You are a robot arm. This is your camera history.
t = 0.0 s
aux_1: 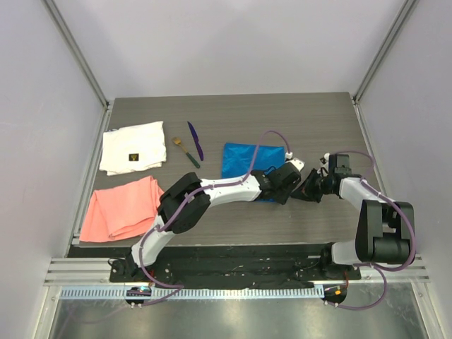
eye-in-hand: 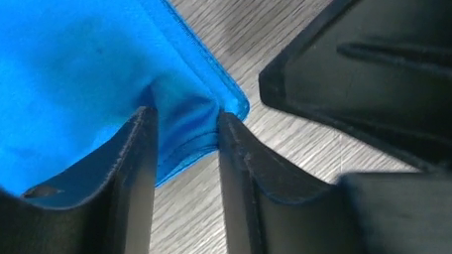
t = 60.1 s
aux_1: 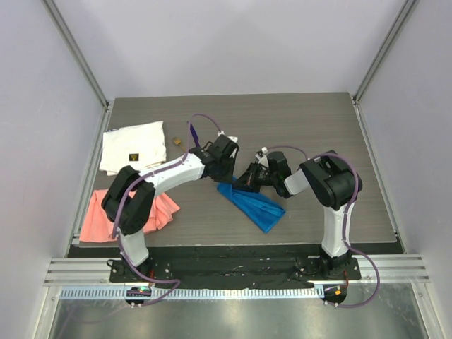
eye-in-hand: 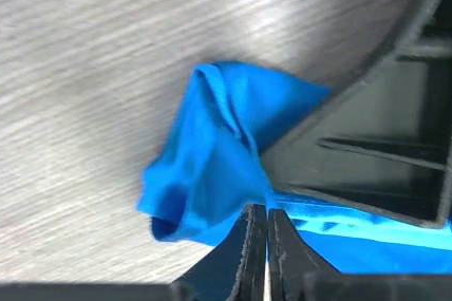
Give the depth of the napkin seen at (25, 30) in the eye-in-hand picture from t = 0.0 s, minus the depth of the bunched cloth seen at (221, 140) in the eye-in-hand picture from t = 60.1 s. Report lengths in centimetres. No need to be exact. -2 centimeters
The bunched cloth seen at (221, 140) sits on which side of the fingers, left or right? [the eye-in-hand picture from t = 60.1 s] left
